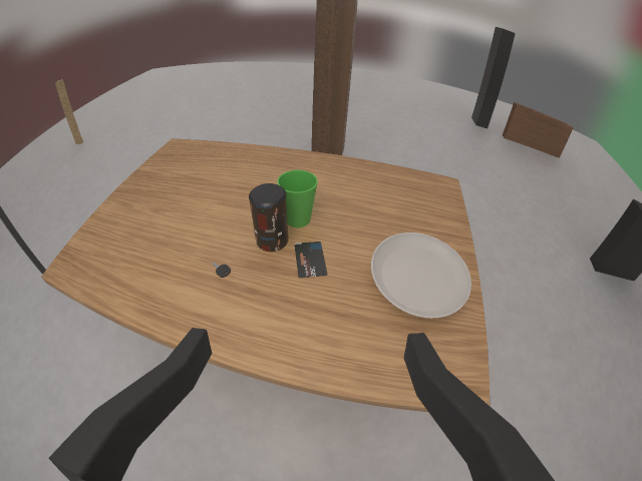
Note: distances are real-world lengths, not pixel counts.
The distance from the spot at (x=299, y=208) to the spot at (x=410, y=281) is 25 centimeters.
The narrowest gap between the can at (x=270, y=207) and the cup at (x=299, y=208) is 1 centimeter.
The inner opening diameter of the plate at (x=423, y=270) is 19 centimeters.
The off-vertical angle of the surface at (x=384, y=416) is 90°.
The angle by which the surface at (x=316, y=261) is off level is 0°.
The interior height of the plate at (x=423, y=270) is 2 centimeters.
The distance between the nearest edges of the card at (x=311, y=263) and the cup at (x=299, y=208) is 4 centimeters.
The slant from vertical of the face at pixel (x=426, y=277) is 90°.
